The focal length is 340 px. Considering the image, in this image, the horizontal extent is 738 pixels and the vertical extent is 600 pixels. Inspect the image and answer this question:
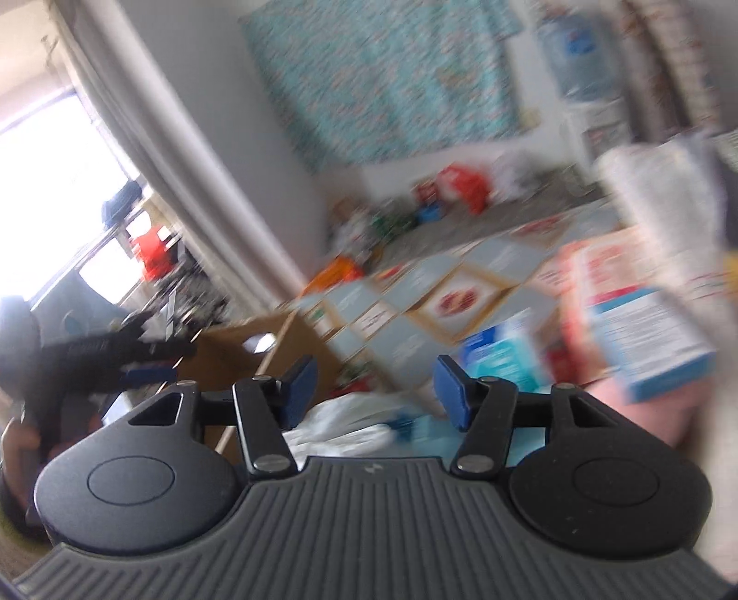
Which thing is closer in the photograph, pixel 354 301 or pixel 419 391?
pixel 419 391

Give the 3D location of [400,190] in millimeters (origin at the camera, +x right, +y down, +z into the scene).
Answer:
(160, -544, 2008)

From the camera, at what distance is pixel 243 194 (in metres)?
1.633

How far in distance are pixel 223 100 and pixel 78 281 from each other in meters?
1.761

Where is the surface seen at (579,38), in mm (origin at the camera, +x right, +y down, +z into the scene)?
(835, -992, 947)

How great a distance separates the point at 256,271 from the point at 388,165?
37.85 inches

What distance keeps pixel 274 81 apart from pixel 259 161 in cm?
55.9

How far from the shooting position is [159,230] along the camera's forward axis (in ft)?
7.183

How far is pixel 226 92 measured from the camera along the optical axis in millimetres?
1610

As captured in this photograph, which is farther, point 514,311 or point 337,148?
point 337,148

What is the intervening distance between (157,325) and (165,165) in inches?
45.65

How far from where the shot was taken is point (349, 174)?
6.758 ft

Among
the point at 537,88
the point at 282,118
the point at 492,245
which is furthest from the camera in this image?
the point at 282,118

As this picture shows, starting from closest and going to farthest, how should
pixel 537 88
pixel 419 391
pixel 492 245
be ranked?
pixel 419 391 → pixel 492 245 → pixel 537 88

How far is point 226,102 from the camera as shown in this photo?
1609 mm

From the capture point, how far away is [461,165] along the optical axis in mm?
1758

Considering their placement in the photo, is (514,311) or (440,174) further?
(440,174)

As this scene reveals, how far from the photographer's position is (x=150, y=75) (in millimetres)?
1263

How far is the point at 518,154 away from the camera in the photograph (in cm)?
156.9

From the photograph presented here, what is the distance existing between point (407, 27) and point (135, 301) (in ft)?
8.981

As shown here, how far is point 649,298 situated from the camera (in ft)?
0.848

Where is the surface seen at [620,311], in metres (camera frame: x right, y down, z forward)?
(0.237, 0.028, 0.269)

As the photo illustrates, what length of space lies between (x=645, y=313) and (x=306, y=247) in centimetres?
179.9
